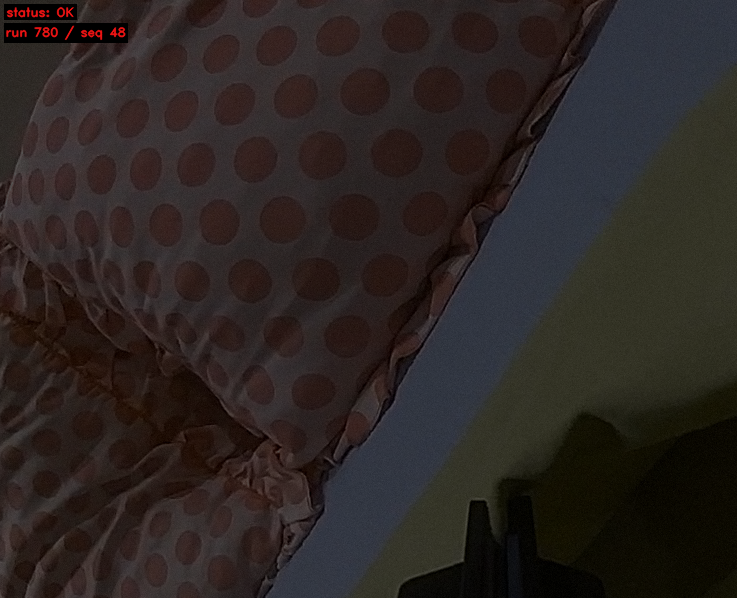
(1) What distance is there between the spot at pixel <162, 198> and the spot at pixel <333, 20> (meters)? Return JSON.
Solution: {"result_m": 0.156}
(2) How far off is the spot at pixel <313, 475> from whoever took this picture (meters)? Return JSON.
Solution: {"result_m": 0.456}
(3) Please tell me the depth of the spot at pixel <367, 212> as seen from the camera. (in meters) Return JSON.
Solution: {"result_m": 0.380}
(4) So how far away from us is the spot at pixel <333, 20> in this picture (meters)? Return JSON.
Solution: {"result_m": 0.375}
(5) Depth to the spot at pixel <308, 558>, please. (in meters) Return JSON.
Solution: {"result_m": 0.411}
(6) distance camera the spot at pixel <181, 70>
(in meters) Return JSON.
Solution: {"result_m": 0.411}
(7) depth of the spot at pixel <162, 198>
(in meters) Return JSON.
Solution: {"result_m": 0.412}
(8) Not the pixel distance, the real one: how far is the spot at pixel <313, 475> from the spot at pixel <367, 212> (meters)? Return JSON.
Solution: {"result_m": 0.195}
